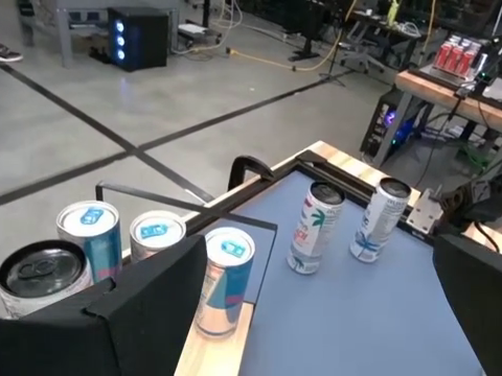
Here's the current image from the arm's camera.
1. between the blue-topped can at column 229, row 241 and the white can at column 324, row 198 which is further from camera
The white can.
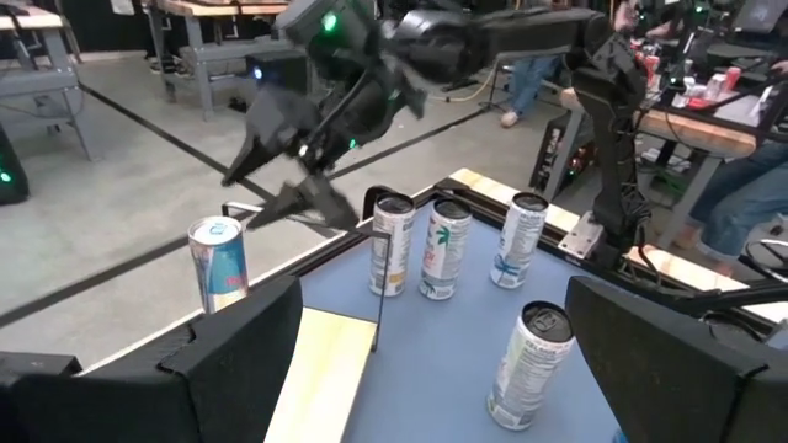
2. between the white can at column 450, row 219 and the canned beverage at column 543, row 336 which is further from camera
The white can.
